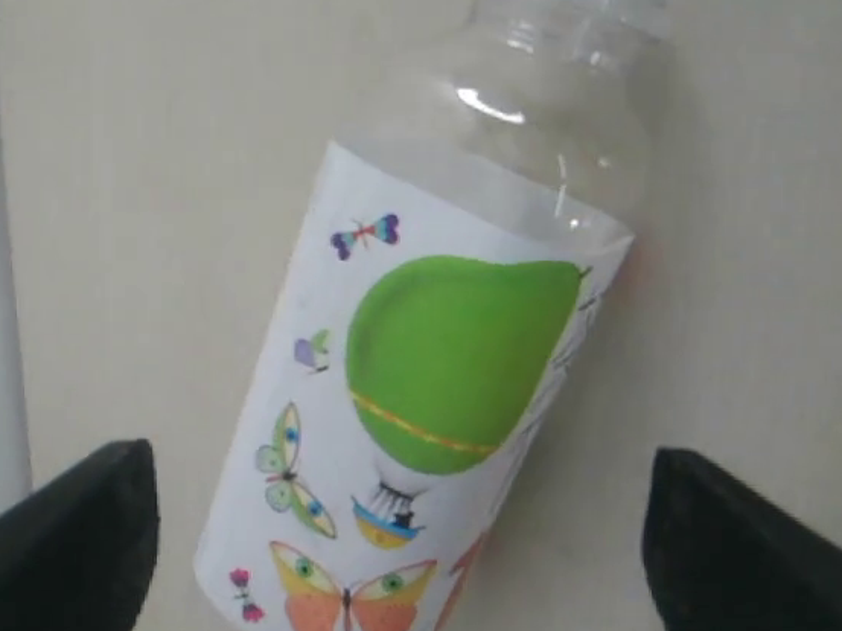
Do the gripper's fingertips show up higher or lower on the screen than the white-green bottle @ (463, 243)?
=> lower
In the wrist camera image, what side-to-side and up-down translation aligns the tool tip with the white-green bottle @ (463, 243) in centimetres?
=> 0.9 cm to the right, 3.4 cm up
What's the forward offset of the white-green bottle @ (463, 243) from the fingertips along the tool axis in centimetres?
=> approximately 2.8 cm
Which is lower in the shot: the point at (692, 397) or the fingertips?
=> the fingertips
